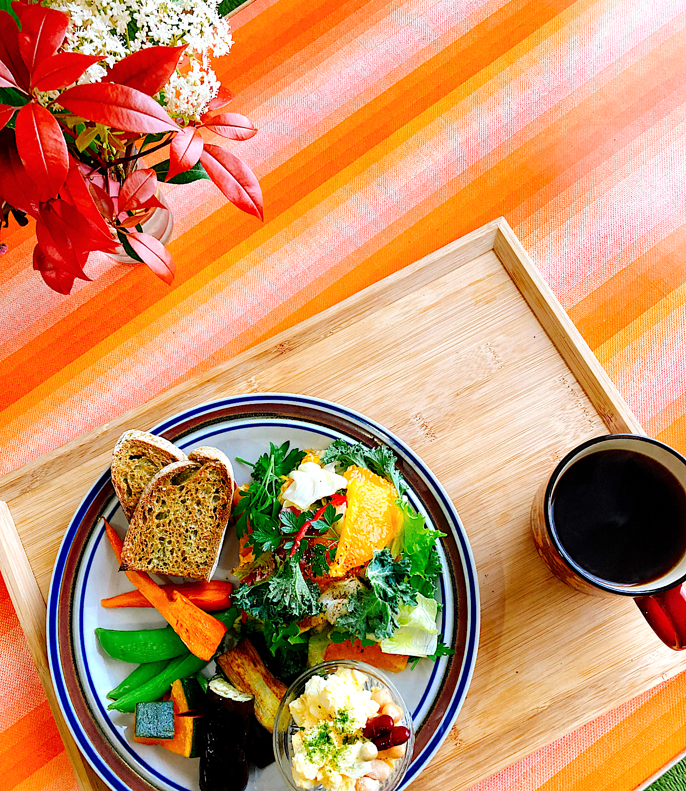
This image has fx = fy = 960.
Checking: how far is the salad greens @ (314,551) from my camera right now? (in meters) Leave out the unit. 0.548
Depth to the toasted bread slice @ (181,517), please. (in meters) Leave out the unit. 0.574
Can you tell how far the parsley sprig @ (265,498) is from the camera? (in meters) Leave out the unit. 0.569
In terms of distance to the camera, which is greater: the carrot stick @ (174,607) or pixel (453,76)? pixel (453,76)
